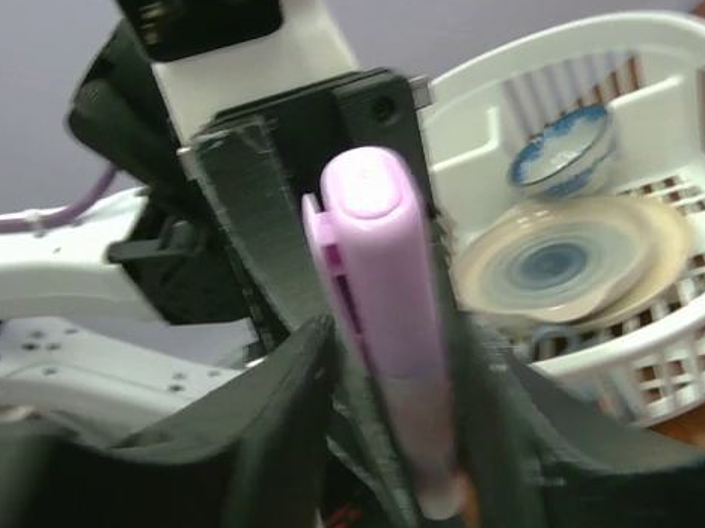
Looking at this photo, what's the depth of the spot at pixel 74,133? About 10.0 in from the camera.
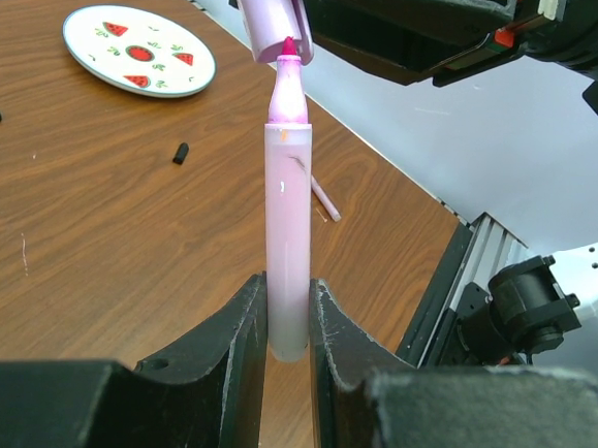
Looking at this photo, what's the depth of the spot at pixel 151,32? About 25.1 in from the camera.
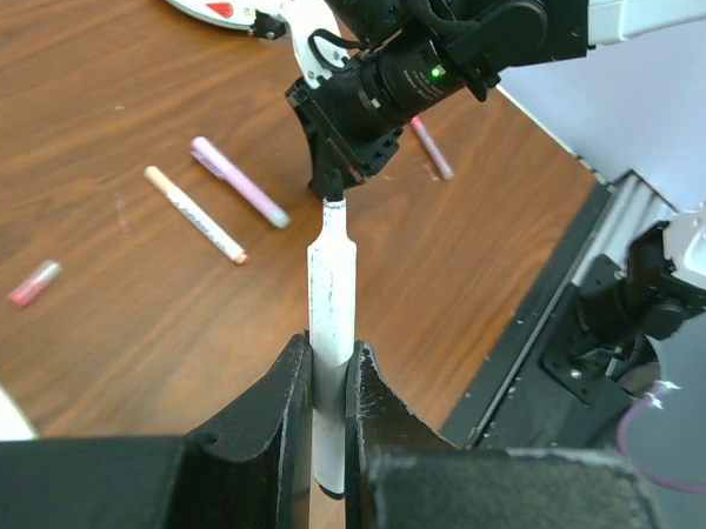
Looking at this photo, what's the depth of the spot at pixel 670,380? About 20.8 in from the camera.
